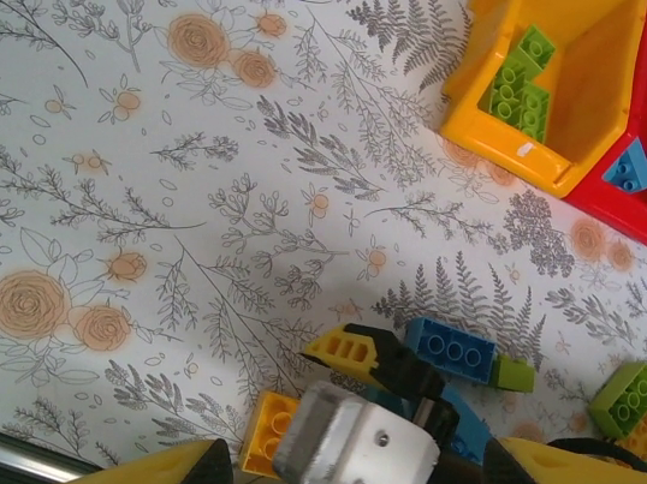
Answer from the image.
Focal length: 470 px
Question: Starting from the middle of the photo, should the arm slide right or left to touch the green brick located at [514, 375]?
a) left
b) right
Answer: b

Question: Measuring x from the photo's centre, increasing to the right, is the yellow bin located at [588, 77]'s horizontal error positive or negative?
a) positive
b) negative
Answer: a

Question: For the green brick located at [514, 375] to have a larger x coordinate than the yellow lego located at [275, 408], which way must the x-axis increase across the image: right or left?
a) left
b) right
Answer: b

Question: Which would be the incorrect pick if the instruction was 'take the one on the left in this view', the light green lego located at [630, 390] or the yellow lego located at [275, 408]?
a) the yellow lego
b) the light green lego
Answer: b

